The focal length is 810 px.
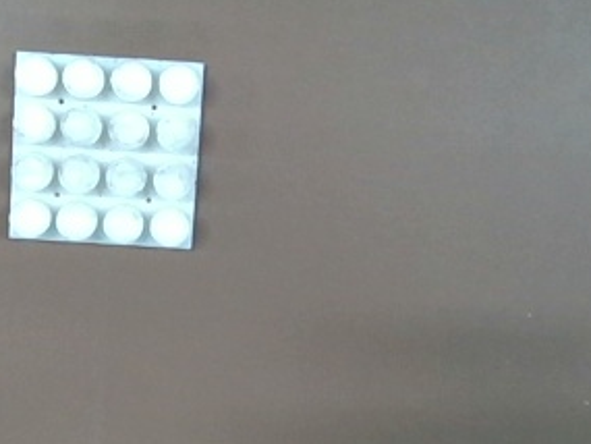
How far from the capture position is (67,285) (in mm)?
551

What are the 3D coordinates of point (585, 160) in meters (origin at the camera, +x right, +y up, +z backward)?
(0.198, 0.042, -0.599)

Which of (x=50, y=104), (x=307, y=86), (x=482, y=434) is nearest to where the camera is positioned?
(x=50, y=104)

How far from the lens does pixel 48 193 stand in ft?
1.766

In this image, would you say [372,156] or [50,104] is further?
[372,156]

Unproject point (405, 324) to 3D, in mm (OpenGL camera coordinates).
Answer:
(76, -74, -591)

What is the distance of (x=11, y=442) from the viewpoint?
0.555 meters

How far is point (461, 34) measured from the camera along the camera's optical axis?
1.888ft

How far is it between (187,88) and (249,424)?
24.4cm

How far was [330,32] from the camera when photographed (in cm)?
56.2

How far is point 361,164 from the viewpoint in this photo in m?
0.575

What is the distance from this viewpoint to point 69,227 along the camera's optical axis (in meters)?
0.540

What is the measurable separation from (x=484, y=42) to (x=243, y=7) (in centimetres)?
16.6

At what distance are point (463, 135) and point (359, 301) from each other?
13.5 cm

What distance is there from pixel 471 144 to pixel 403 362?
0.527 ft

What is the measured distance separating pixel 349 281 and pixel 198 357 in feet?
0.396

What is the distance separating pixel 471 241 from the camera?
592 mm

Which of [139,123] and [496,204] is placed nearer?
[139,123]

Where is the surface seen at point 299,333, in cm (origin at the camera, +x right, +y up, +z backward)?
(0.2, -8.0, -58.0)

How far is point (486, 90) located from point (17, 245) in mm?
342

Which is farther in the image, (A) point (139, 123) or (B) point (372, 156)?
(B) point (372, 156)

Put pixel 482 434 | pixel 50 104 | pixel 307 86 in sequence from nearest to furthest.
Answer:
pixel 50 104
pixel 307 86
pixel 482 434

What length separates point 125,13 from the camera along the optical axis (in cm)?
53.9
